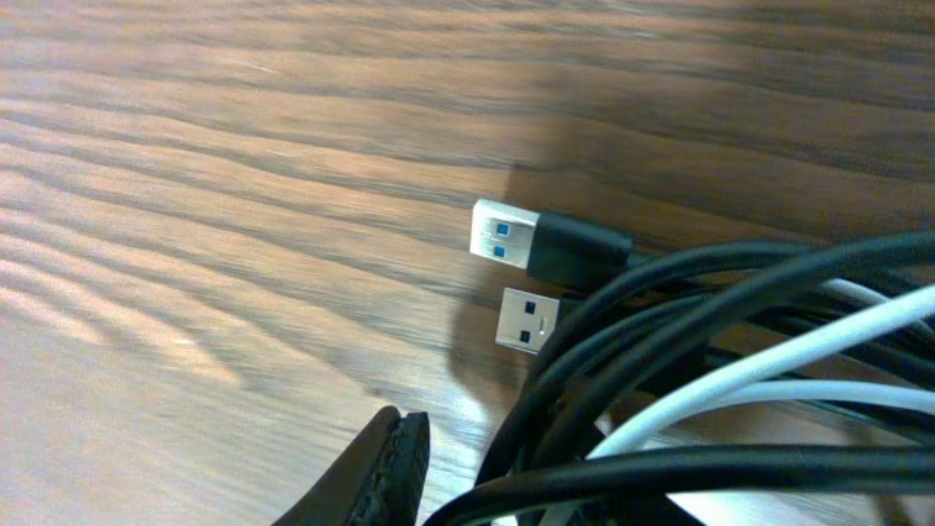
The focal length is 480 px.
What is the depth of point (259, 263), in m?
0.129
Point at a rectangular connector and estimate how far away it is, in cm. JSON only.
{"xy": [528, 322], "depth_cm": 10.3}
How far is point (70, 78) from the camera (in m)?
0.148
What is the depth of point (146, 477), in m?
0.156
